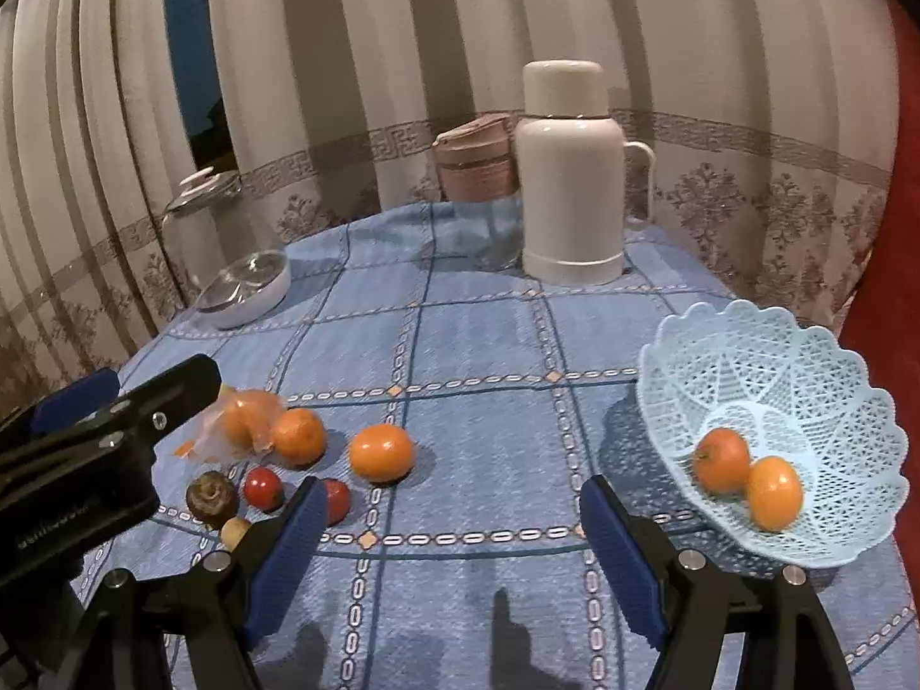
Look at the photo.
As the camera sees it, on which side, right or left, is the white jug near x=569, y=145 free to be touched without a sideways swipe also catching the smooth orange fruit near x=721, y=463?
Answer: Left.
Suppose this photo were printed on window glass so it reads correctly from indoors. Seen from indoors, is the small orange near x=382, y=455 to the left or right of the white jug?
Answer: Left.
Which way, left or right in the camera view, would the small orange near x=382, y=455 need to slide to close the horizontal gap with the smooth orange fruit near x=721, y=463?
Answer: Right.
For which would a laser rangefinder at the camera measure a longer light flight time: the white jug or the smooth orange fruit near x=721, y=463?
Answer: The white jug.
